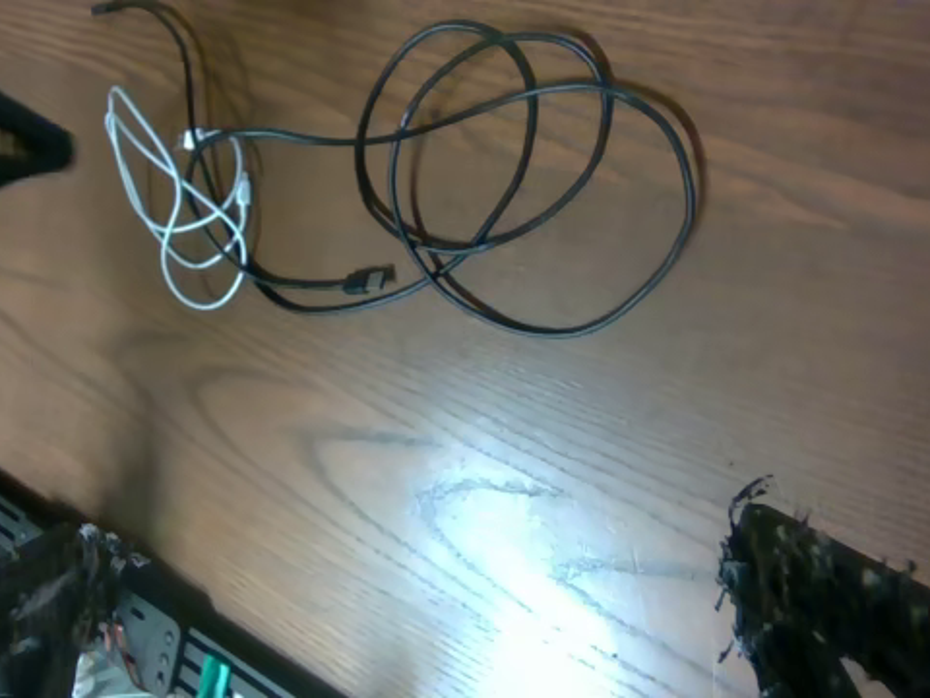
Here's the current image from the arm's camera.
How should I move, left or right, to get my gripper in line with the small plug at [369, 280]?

Left

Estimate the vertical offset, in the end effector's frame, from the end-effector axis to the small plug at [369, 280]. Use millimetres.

Down by 62 mm

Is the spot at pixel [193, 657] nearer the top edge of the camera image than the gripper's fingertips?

No

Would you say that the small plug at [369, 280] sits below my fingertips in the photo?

No

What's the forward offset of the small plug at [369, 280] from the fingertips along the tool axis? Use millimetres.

About 323 mm

